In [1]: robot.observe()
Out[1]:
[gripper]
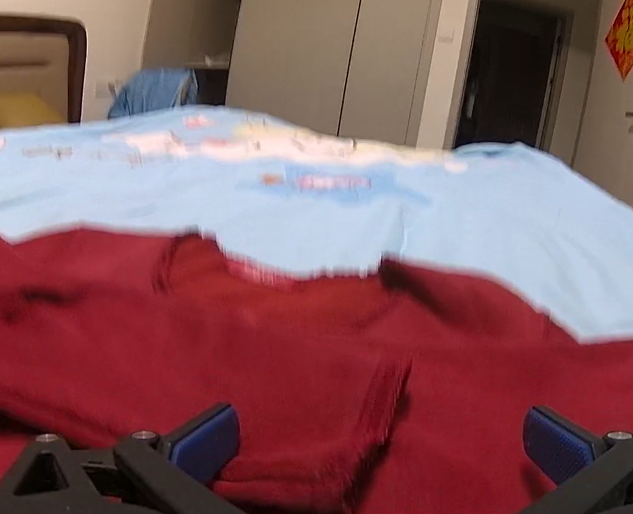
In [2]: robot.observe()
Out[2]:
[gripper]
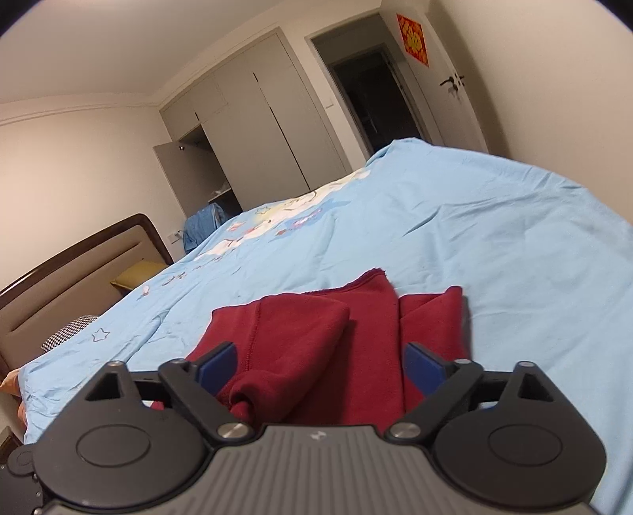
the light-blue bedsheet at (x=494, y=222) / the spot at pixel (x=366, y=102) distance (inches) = 174.6
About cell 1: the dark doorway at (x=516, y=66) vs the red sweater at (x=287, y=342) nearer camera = red sweater
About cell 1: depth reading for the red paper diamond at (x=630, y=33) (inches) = 66.1
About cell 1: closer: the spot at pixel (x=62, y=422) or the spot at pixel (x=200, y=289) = spot at pixel (x=62, y=422)
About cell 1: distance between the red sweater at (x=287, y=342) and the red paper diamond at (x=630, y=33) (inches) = 99.4
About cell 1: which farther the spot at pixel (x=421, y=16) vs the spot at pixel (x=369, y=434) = spot at pixel (x=421, y=16)
